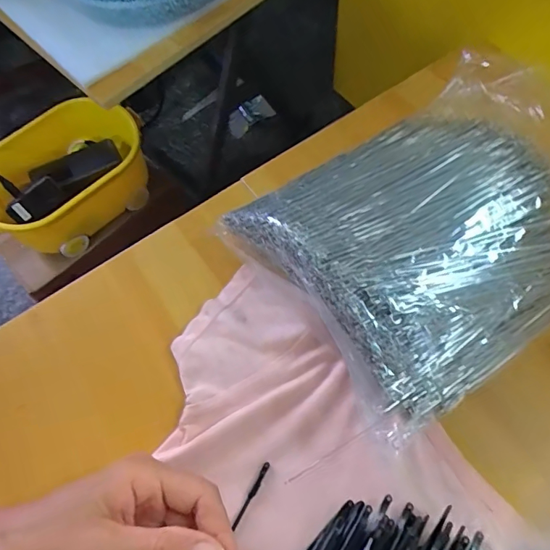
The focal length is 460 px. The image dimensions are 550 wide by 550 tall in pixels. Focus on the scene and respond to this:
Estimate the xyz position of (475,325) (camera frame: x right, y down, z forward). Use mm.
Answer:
(126, 32, 292)

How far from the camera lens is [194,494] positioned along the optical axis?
0.831 ft

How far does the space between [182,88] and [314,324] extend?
1.102m

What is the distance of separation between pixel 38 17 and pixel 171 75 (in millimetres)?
769

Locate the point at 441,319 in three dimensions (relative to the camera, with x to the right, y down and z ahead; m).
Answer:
(0.102, 0.027, 0.285)

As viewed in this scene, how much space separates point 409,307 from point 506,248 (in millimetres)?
80

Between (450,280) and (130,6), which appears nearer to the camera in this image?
(450,280)

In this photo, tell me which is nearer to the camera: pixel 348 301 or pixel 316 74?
pixel 348 301

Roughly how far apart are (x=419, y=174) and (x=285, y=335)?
0.483ft

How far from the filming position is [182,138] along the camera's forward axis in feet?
3.748

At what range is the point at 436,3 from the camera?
61.7 centimetres

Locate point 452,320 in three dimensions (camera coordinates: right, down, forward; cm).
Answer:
(11.0, 2.8, 28.8)

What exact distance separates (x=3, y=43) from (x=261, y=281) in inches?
36.13

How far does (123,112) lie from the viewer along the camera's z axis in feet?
2.197

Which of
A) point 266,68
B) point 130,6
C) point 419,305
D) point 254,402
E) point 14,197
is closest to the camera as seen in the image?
point 419,305

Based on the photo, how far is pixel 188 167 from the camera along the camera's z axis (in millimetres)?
1150

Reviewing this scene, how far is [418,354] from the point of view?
281 millimetres

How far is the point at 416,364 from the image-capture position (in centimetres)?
28.1

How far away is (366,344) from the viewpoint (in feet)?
0.963

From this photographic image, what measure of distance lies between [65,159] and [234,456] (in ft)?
1.856

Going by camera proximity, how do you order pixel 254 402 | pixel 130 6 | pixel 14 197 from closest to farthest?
pixel 254 402
pixel 130 6
pixel 14 197

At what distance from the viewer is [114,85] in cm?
46.8

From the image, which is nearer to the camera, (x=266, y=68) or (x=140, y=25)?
(x=140, y=25)
